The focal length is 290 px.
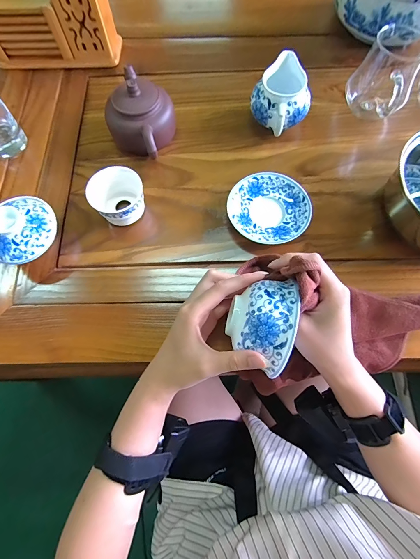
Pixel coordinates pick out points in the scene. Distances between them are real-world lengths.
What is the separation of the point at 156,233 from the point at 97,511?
29.6 cm

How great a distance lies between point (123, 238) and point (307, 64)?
447 mm

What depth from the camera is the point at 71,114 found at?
0.455 metres

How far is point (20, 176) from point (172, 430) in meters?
0.402

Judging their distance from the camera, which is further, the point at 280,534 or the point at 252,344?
the point at 280,534

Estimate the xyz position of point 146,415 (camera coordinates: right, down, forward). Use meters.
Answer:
(-0.059, 0.129, 0.273)

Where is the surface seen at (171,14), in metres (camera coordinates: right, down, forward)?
(-0.077, -0.524, 0.572)

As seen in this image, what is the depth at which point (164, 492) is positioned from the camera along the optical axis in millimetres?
467

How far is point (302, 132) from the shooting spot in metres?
0.455

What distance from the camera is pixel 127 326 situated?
0.337 meters

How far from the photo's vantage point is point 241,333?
0.246m

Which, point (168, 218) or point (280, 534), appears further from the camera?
point (168, 218)

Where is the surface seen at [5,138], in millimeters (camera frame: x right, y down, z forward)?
(-297, -206, 421)

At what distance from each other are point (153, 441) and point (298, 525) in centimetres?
15.7

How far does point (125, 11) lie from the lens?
1.876 feet

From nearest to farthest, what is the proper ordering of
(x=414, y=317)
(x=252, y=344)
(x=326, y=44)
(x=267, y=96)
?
(x=252, y=344) → (x=414, y=317) → (x=267, y=96) → (x=326, y=44)

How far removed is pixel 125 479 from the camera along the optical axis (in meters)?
0.265

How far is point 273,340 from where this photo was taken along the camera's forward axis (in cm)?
23.4

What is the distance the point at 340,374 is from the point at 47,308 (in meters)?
0.331

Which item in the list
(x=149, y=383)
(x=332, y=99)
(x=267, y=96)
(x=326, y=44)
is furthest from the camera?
(x=326, y=44)

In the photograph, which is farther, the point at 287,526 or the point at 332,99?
the point at 332,99

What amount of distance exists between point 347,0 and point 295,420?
2.337 feet

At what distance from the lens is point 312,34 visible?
531 mm
